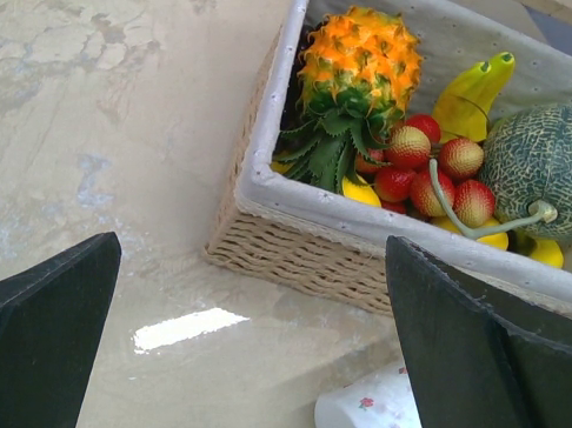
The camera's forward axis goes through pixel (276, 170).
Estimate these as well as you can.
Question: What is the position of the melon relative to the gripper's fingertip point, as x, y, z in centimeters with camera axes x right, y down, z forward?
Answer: (22.8, -2.7, 20.7)

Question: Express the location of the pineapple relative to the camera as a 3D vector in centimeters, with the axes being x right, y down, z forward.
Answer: (6.4, -8.3, 34.8)

